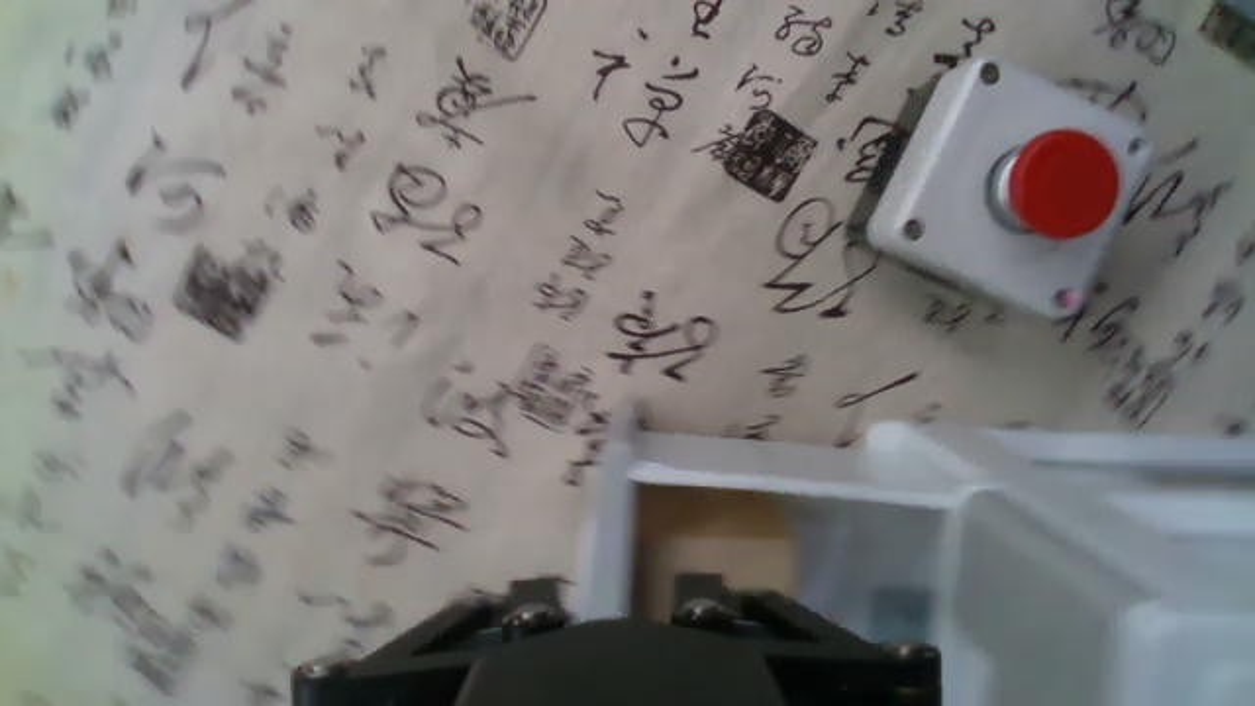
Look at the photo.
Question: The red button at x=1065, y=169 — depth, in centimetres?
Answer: Roughly 26 centimetres

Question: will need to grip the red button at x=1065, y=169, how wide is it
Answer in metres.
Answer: Roughly 0.03 metres

